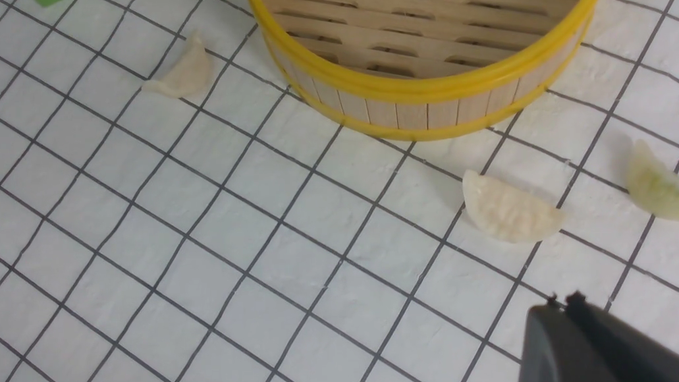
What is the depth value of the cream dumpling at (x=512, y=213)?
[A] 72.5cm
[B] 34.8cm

[B]

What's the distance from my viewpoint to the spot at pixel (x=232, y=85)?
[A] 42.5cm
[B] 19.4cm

[A]

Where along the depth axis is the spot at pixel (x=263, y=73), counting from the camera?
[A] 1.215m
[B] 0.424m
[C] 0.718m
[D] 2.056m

[B]

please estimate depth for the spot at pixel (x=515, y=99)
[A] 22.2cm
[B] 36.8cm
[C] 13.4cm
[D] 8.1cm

[B]

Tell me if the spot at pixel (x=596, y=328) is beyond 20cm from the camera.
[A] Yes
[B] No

[B]

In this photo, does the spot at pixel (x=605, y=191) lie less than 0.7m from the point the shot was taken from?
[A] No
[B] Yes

[B]

